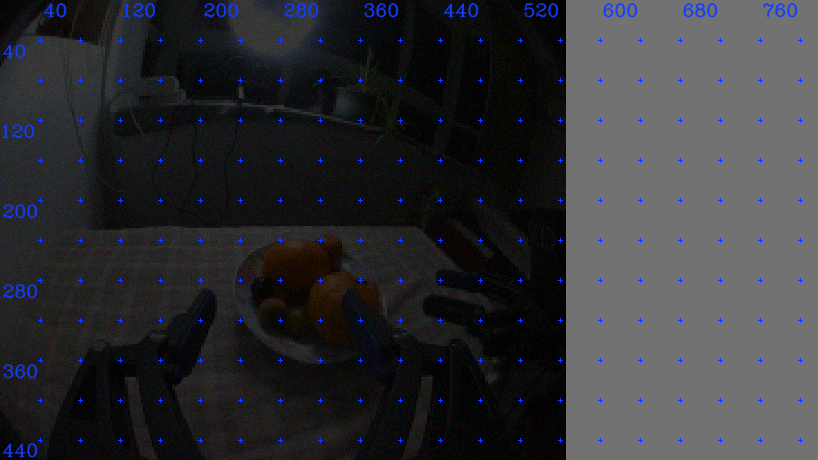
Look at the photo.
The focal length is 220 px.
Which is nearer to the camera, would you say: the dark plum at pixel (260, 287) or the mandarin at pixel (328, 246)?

the dark plum

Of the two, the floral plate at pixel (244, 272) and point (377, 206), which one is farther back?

point (377, 206)

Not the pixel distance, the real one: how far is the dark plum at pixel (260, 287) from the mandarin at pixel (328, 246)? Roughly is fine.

about 0.10 meters

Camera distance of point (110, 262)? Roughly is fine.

about 0.24 meters

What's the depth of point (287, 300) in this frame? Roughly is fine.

about 0.22 meters

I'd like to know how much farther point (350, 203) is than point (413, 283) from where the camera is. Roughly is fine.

about 0.45 meters

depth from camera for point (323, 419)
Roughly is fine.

about 0.14 meters

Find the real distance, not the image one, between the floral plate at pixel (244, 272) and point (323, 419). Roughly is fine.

about 0.18 meters

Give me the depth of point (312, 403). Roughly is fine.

about 0.15 meters

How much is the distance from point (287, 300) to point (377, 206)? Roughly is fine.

about 0.73 meters

